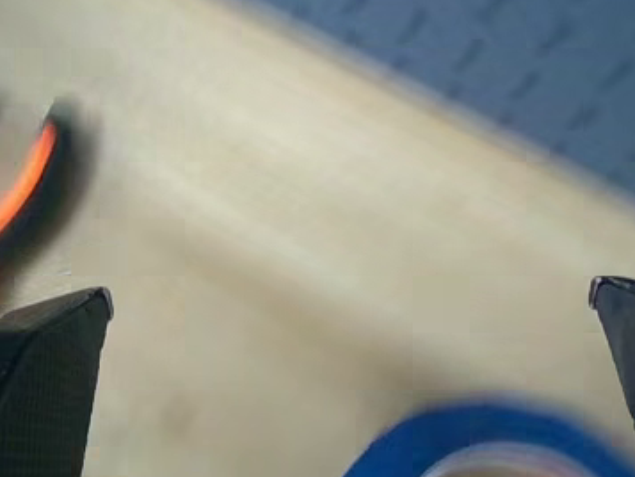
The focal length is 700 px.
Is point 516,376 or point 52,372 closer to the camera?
point 52,372

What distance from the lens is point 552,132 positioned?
0.810ft

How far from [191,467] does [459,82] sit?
0.519 feet

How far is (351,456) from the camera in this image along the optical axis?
0.640 ft

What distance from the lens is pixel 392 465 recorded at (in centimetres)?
19.3

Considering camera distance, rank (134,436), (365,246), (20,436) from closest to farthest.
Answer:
(20,436)
(134,436)
(365,246)

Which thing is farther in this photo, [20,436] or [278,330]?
[278,330]

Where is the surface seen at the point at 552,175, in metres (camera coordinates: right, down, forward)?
(0.086, -0.023, 0.260)

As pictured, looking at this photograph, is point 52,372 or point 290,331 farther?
point 290,331

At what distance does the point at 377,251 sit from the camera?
9.41 inches

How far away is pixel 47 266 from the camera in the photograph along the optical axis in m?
0.214

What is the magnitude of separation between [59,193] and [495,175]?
0.506ft

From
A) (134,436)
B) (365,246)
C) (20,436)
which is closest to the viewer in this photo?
(20,436)

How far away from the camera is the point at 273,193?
9.64 inches

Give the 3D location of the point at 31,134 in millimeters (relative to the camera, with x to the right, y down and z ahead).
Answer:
(-99, -36, 238)

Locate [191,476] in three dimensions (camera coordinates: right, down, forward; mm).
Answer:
(-35, 66, 190)

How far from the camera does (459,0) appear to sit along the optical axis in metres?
0.226

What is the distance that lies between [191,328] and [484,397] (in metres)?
0.091

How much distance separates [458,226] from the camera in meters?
0.248

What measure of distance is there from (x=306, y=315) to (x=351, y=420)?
37mm

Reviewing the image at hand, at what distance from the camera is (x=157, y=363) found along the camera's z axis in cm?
20.6

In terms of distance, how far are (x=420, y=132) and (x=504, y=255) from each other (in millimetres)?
56
